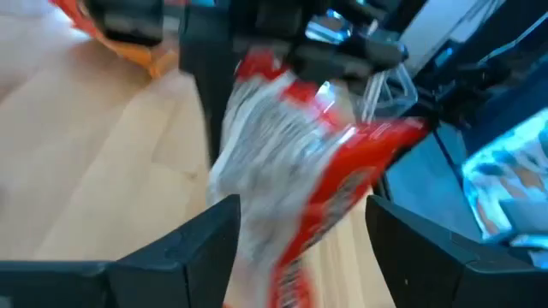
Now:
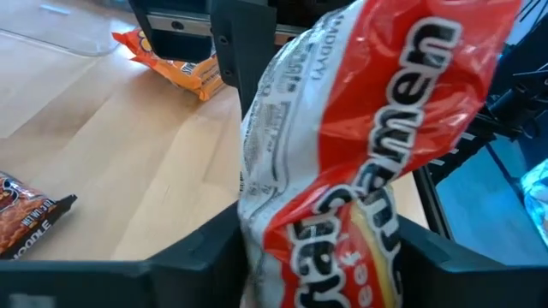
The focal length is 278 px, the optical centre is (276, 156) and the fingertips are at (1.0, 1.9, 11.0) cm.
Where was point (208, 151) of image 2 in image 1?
[159, 130]
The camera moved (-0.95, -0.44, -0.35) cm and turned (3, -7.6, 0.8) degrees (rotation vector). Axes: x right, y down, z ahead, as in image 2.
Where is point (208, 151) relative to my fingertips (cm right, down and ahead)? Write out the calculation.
In image 1: (159, 130)
Lens distortion: small
Corrected for the turn = (159, 130) rotated by (-3, 7.6, -0.8) degrees = (200, 147)
Disparity in x = 200 - 208 = -8 px, too small to triangulate
Estimated depth ≈ 33.1 cm
Right of the camera = (x - centre x) × depth / focal length = (208 - 276) × 33.1 / 278 = -8.1 cm
Down from the camera = (y - centre y) × depth / focal length = (151 - 156) × 33.1 / 278 = -0.6 cm
From the fingertips = (right, down, depth) - fingertips = (-8.1, -0.6, 33.1) - (1.0, 1.9, 11.0) = (-9.1, -2.5, 22.1) cm
Between the fingers? no
